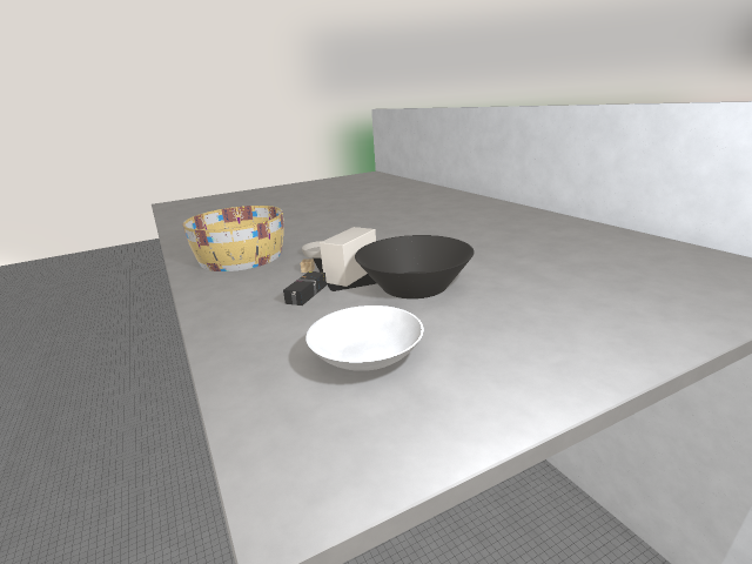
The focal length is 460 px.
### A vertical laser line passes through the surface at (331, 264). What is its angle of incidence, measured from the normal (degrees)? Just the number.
90

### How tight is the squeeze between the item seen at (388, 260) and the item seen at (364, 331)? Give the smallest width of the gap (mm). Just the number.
74

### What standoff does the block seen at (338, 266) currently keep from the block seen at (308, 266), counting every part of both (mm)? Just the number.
64

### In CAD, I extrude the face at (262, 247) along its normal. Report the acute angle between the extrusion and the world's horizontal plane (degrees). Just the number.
11

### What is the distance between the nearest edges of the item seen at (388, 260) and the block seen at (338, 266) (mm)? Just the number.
10

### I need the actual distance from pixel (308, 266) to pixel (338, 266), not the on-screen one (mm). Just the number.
122

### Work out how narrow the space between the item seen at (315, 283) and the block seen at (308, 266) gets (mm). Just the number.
68

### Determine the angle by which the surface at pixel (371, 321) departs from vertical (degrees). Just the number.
45

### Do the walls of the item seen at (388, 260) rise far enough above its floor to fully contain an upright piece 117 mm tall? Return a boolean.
false

